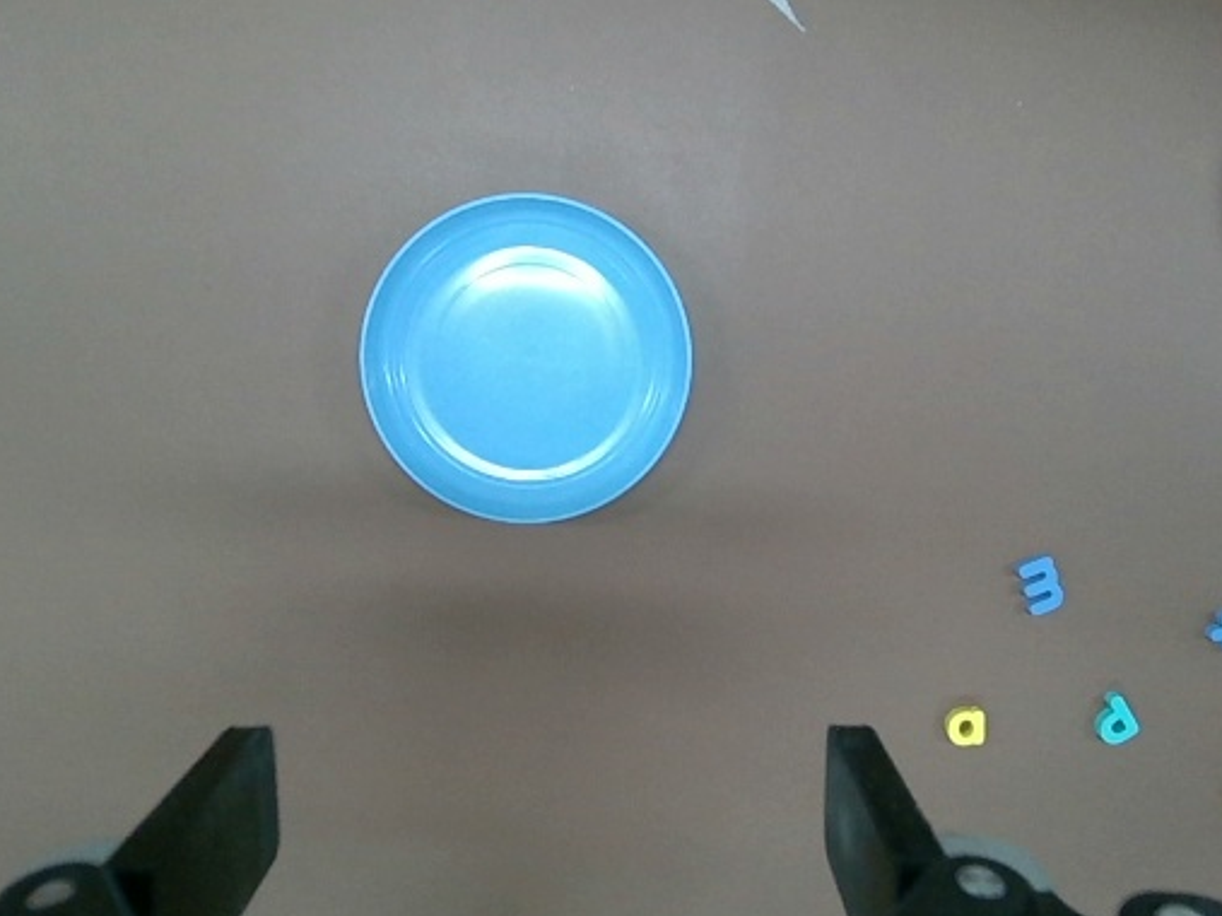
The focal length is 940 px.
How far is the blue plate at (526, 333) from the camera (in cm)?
56.1
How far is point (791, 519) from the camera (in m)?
0.602
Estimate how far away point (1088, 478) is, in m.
0.611
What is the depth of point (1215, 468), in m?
0.616
